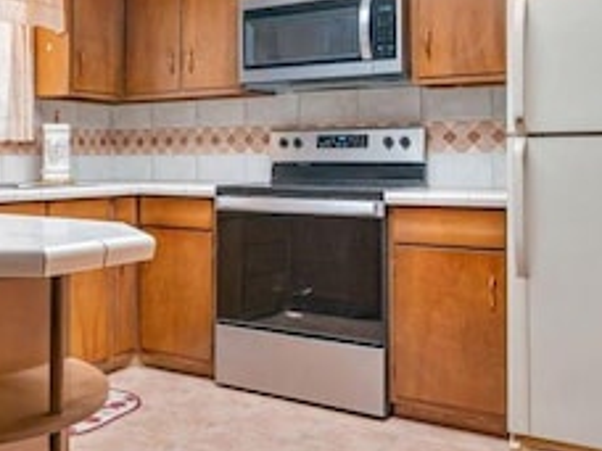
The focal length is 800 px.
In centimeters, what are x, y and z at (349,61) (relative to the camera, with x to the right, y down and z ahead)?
(19, -72, 359)

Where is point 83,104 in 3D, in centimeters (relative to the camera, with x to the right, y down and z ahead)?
(-123, -69, 436)

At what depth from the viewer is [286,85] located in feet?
12.8

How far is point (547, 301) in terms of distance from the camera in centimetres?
301

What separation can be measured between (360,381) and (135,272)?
1.21m

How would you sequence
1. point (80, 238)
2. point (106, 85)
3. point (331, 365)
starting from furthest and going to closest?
point (106, 85) > point (331, 365) > point (80, 238)

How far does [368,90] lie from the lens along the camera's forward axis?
3.99m

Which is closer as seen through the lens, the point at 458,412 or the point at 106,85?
the point at 458,412

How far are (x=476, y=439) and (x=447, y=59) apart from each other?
1506 mm

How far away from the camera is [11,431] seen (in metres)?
1.27

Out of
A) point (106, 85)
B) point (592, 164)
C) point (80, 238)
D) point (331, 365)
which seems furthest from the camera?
point (106, 85)

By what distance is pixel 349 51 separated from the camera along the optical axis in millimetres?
3581

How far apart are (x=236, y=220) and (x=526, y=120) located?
1.31m

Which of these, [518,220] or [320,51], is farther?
[320,51]

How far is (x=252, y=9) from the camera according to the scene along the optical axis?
3784 millimetres

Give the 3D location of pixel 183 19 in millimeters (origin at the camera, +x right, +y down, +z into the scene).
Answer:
(-614, -1077, 4085)

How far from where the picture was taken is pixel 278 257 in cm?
363

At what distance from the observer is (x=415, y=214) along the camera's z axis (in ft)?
11.1

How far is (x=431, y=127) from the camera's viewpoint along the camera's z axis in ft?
12.7

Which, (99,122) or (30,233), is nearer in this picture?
(30,233)

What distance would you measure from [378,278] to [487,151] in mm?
829

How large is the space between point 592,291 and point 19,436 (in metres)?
2.17

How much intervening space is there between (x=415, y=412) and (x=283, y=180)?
4.18 ft
